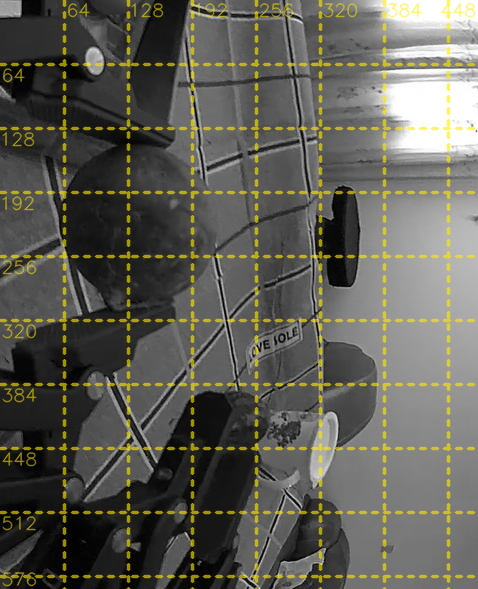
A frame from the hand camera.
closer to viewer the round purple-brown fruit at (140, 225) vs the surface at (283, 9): the round purple-brown fruit at (140, 225)
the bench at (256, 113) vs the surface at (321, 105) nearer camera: the bench at (256, 113)
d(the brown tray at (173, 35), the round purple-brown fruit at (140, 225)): 18 cm
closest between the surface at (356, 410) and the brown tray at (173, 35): the brown tray at (173, 35)
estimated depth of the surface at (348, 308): 249 cm
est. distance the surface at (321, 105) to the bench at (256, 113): 146 cm
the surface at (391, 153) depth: 195 cm
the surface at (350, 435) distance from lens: 137 cm
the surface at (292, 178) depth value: 40 cm
